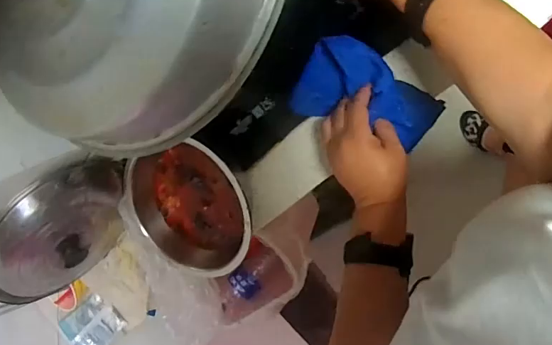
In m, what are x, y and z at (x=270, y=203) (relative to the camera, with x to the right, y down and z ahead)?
(-0.007, 0.045, 0.638)

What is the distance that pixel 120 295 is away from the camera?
2.736 ft

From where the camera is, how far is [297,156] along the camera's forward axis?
59.6 cm

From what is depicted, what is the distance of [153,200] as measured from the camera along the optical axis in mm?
665

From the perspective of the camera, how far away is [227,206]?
24.79 inches

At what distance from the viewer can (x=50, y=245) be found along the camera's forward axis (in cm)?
55.9

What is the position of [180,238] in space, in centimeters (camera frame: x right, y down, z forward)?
(-14.3, 9.5, 63.6)

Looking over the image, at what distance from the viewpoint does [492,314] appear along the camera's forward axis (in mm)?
212

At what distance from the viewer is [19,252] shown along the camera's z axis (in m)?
0.525

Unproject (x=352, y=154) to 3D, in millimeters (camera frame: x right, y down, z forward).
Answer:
(82, -19, 467)

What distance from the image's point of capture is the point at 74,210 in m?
0.560

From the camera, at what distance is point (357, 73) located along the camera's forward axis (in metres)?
0.500
